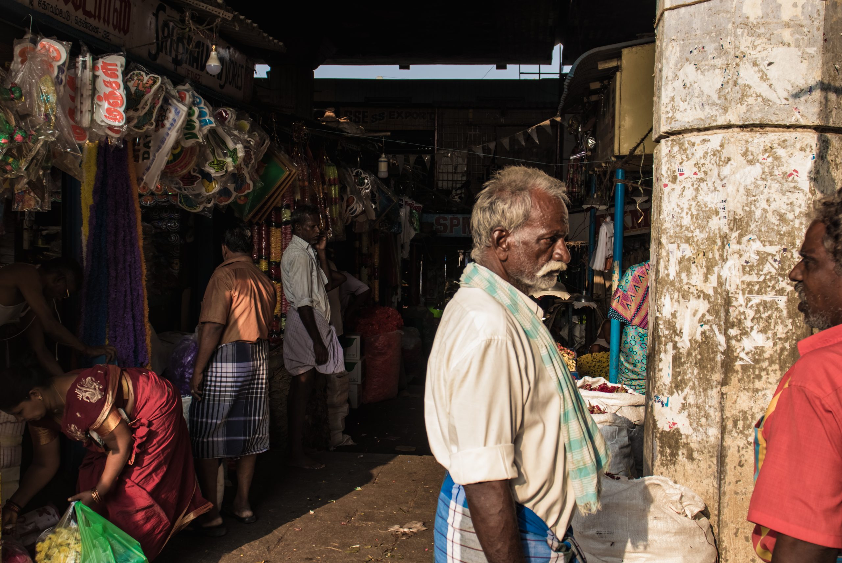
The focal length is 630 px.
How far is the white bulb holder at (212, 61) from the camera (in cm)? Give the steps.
Opposite edges: (212, 45), (220, 72)
True size ≈ 20.7 cm
Size in the image = sqrt((220 - 212)^2 + (72 - 45)^2) = 28 px
Depth = focal length * true size / size in the image = 630 * 20.7 / 28 = 465.8 cm
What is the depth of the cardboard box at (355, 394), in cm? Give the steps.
Opposite edges: (355, 383), (354, 409)
True size ≈ 28.7 cm
Size in the image = sqrt((355 - 354)^2 + (409 - 383)^2) = 26 px
Depth = focal length * true size / size in the image = 630 * 28.7 / 26 = 695.4 cm
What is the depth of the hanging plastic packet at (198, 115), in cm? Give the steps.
Opposite edges: (185, 83), (189, 146)
True size ≈ 40.4 cm
Size in the image = sqrt((189 - 185)^2 + (146 - 83)^2) = 63 px
Depth = focal length * true size / size in the image = 630 * 40.4 / 63 = 404.0 cm
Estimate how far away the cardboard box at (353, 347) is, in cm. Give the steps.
Opposite edges: (352, 335), (352, 360)
True size ≈ 28.3 cm
Size in the image = 360 - 335 = 25 px
Depth = focal length * true size / size in the image = 630 * 28.3 / 25 = 713.2 cm
